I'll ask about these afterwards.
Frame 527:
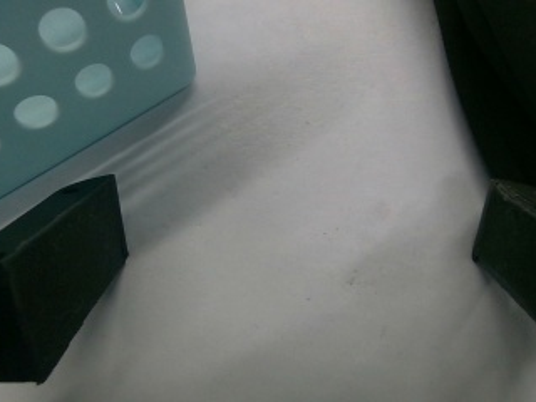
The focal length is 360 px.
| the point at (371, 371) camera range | 8.5 cm |
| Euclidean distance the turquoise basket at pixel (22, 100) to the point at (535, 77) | 12.7 cm |
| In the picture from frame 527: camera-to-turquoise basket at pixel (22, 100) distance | 8.3 cm |
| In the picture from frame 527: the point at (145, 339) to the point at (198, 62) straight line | 8.8 cm |
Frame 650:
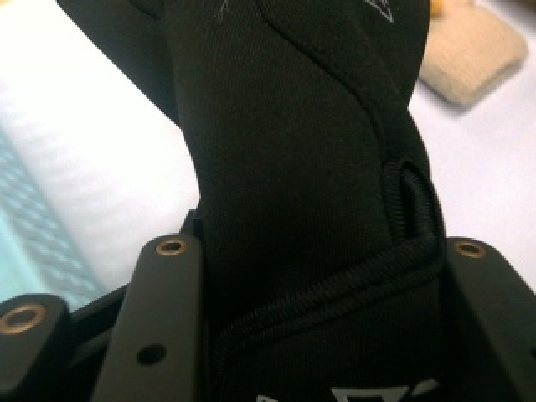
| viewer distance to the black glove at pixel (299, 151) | 7.2 cm |
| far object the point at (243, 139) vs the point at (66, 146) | the point at (66, 146) |
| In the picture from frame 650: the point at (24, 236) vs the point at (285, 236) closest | the point at (285, 236) |
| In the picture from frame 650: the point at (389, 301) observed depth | 6.7 cm |
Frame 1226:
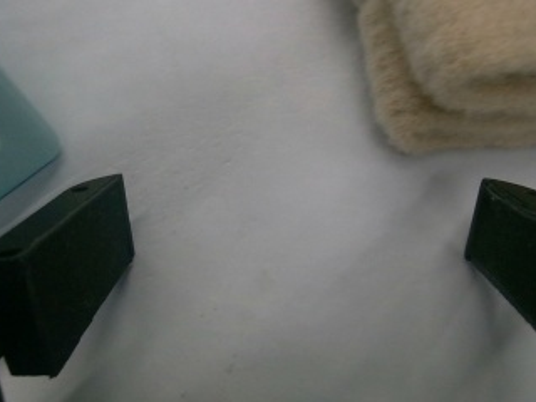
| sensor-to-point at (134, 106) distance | 11.7 cm |
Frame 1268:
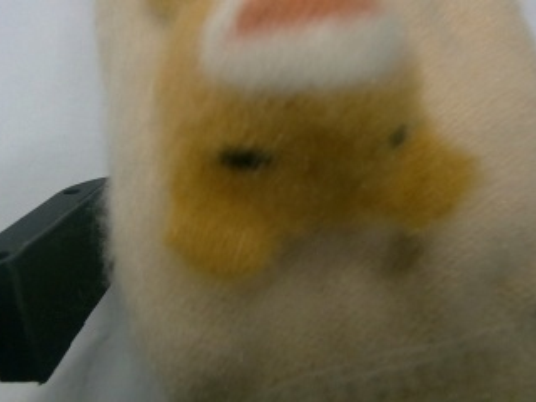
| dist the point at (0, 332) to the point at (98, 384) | 4.2 cm |
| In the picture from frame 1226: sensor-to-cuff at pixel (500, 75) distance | 8.4 cm |
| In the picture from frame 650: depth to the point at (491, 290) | 6.5 cm |
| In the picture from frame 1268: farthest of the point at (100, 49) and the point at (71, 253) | the point at (100, 49) |
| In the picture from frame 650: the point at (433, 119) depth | 24.4 cm |
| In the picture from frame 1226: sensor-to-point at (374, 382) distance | 8.6 cm |
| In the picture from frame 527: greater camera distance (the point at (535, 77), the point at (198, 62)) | the point at (198, 62) |
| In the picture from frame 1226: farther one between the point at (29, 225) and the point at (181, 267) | the point at (181, 267) |
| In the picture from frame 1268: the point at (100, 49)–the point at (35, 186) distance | 4.5 cm |
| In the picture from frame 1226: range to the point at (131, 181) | 10.7 cm |
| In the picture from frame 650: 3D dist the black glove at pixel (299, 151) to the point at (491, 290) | 4.4 cm |
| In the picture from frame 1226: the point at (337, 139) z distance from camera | 11.3 cm |
